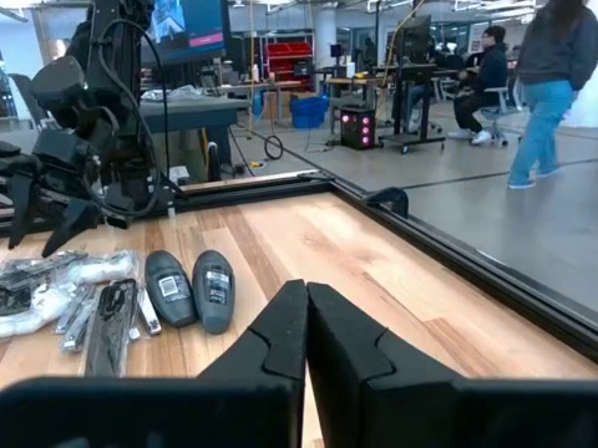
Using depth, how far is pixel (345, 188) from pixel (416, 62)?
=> Around 445.8 centimetres
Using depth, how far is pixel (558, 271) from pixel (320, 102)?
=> Around 409.2 centimetres
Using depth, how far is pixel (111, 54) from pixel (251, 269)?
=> Around 36.3 centimetres
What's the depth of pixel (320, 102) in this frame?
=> Around 570.1 centimetres
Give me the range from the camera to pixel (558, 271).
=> Around 227.7 centimetres
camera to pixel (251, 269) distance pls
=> Around 51.5 centimetres
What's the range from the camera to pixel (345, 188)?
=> Around 77.7 centimetres
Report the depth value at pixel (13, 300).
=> Around 38.7 centimetres
